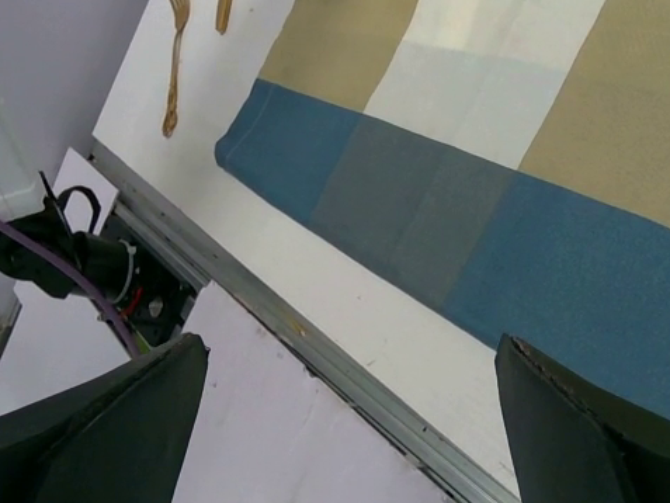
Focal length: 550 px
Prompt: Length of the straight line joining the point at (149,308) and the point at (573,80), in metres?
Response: 0.420 m.

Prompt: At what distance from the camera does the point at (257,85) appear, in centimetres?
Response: 51.8 cm.

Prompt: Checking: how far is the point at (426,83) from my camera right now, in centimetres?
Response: 38.0 cm.

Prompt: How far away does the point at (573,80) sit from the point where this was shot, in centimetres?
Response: 30.5 cm.

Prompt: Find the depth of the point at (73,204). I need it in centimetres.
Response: 74.6 cm.

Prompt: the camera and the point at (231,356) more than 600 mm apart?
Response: Nope.

